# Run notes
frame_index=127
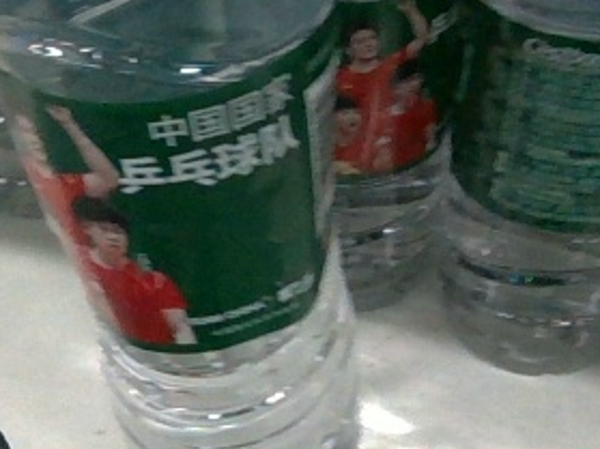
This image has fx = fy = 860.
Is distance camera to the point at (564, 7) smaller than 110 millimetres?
No
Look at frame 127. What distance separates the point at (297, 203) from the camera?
About 144 millimetres
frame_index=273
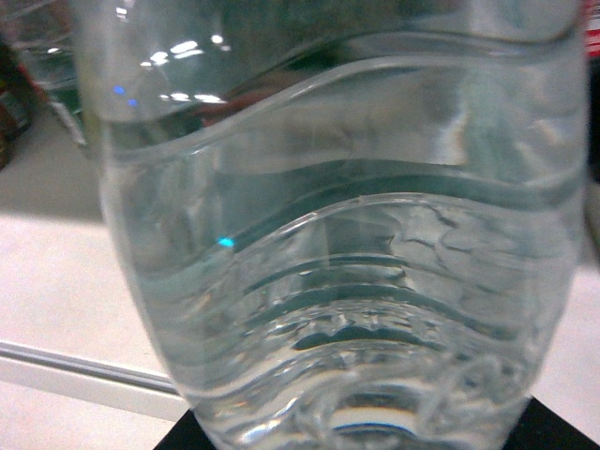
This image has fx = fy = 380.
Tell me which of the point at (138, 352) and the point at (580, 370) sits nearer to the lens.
The point at (580, 370)
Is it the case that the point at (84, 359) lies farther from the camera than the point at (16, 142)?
No
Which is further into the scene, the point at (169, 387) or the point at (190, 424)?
The point at (169, 387)
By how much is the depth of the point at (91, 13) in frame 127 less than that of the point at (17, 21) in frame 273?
85 millimetres
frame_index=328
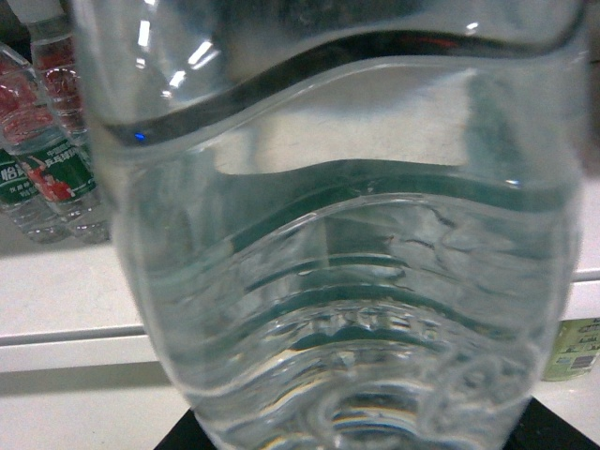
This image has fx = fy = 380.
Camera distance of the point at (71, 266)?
About 393 millimetres
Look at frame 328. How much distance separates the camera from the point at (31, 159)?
About 328 millimetres
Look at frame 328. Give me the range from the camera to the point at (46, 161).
About 332 millimetres
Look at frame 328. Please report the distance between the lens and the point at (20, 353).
About 325 millimetres
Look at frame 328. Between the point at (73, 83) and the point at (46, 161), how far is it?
About 83 millimetres
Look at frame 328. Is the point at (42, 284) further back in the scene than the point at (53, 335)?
Yes
